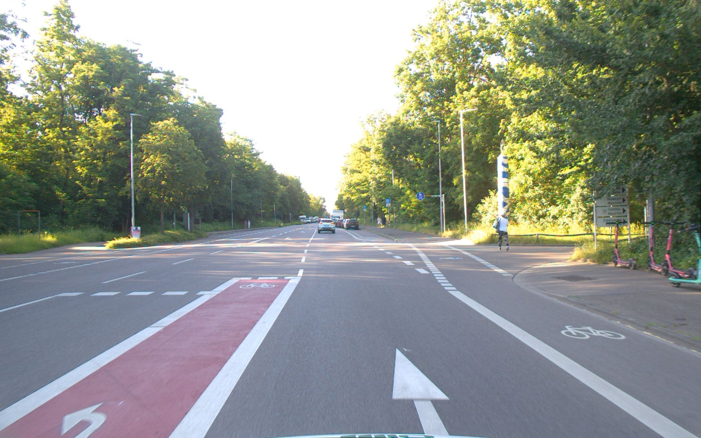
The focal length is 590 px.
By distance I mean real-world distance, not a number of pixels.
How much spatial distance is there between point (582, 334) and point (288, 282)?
735cm

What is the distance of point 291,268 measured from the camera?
17.6m

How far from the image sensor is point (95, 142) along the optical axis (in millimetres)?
52564

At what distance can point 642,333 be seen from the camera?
7930 mm

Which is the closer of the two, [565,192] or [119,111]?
[565,192]

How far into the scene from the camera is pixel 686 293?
35.1ft

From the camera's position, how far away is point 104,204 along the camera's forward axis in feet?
168

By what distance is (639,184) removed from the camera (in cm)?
1565

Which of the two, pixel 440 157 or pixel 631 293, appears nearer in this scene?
pixel 631 293

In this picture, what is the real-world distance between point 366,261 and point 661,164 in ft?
31.4

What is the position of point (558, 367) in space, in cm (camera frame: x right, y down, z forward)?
(208, 150, 607)

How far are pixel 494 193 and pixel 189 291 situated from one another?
1384 inches

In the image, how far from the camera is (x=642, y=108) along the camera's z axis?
13.5 meters

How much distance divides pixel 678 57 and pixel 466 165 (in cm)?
3179

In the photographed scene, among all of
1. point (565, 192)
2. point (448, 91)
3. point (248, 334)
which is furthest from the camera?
point (448, 91)

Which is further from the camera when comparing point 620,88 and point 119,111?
point 119,111

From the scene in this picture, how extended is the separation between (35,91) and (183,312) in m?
65.6

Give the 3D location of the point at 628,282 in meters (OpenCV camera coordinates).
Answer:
(5.72, 1.34, 12.37)

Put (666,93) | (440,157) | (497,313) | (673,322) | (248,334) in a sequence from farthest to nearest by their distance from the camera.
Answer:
(440,157), (666,93), (497,313), (673,322), (248,334)

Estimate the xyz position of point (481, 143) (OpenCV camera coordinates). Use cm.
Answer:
(937, -519, 4433)

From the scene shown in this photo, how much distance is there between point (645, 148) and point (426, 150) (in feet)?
111

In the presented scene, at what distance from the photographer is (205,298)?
1122 cm

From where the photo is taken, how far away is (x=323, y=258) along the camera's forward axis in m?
21.6
